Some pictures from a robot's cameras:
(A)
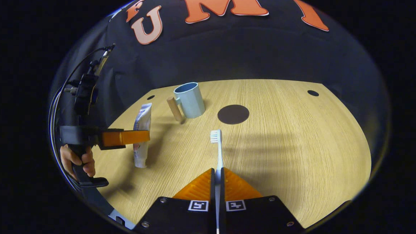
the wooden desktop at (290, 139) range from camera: 20.8 centimeters
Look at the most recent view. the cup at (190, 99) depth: 31.8 centimeters
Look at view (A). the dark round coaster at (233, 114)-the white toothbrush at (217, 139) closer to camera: The white toothbrush
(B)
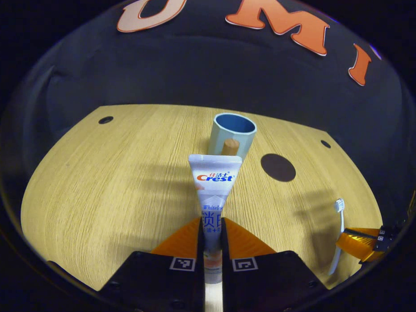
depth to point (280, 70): 39.3 centimeters
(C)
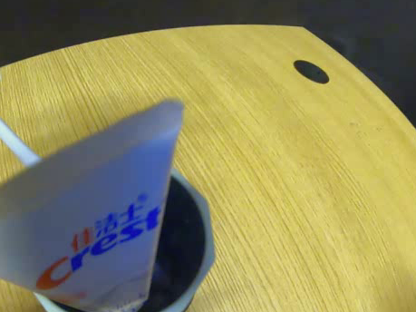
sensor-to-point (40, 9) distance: 27.7 centimeters
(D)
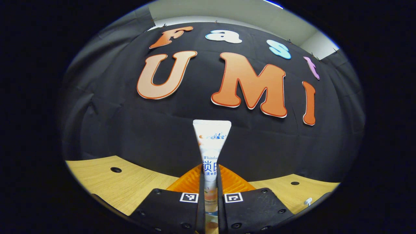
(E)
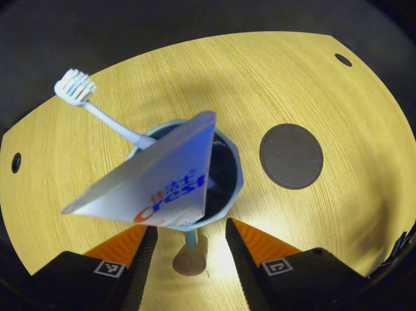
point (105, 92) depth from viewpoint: 32.5 centimeters
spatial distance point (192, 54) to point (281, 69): 22.7 centimeters
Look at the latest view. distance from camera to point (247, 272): 7.2 centimeters
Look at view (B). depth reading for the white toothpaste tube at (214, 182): 13.6 centimeters
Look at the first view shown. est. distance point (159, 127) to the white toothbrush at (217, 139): 26.3 centimeters
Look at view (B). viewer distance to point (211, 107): 56.6 centimeters
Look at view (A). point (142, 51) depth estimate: 51.8 centimeters
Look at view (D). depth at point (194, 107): 42.9 centimeters
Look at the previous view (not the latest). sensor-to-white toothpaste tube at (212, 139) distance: 10.7 centimeters
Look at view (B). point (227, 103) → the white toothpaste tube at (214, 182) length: 49.7 centimeters
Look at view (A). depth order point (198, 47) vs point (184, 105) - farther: Point (198, 47)
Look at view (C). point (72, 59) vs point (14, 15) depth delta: 11.7 centimeters
